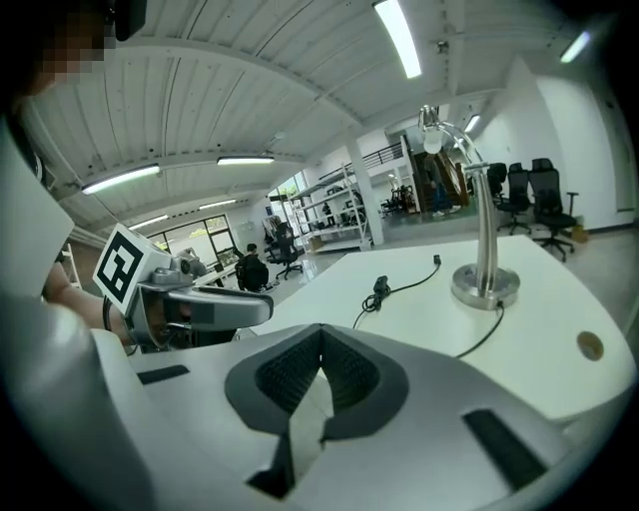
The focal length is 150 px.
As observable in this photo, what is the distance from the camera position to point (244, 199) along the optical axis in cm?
471.7

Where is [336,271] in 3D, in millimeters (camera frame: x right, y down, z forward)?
(68, 83, 617)

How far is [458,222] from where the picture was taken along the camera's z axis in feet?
7.79

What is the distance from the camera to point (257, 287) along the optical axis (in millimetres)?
2754

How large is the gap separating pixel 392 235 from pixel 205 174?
4.67m

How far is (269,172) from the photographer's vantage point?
4069 millimetres

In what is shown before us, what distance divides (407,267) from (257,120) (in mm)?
2918

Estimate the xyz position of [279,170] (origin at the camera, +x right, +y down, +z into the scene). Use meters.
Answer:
(-1.251, -2.475, 4.151)

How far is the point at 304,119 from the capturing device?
7.281 feet

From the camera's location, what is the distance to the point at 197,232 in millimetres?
4460

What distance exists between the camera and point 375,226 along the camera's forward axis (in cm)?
337.6

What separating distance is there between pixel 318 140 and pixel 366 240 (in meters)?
2.65

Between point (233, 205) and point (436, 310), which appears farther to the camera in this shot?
point (233, 205)

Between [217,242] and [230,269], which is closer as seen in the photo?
[230,269]

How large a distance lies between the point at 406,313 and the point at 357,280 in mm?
223

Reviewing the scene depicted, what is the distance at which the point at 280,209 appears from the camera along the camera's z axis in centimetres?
526.3

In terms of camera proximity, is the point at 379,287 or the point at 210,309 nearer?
the point at 210,309

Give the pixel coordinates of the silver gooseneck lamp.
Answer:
(486, 251)
